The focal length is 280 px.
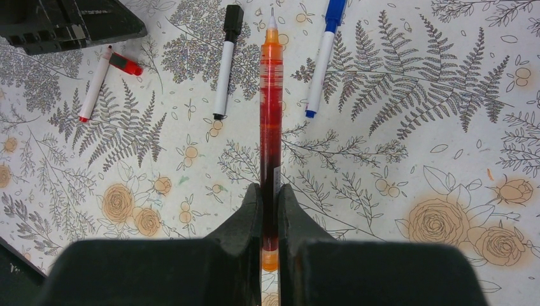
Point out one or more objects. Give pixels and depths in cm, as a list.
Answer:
- black-ended pen (225,64): 24.6 cm
- blue-ended pen (321,64): 22.3 cm
- mat (153,137): 27.2 cm
- red pen (270,95): 11.3 cm

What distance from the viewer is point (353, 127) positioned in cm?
22.2

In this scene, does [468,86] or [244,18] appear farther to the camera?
[244,18]

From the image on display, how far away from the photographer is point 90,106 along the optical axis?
29.1 cm

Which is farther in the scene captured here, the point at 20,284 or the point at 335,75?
the point at 20,284

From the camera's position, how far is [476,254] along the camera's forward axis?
19.3 centimetres

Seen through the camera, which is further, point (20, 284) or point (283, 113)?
point (20, 284)

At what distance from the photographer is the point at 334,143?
225mm

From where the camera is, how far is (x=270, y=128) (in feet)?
0.384

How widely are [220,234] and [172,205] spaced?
0.199 metres

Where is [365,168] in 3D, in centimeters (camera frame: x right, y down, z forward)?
(7.3, 1.0, 21.7)

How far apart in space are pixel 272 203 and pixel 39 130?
343mm

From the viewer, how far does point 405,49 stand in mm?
215

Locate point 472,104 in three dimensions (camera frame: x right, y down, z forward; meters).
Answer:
(0.147, -0.038, 0.200)

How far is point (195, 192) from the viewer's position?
256 millimetres

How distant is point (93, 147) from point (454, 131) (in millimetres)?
338

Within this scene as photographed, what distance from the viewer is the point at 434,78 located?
0.683ft

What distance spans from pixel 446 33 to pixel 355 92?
0.080 metres
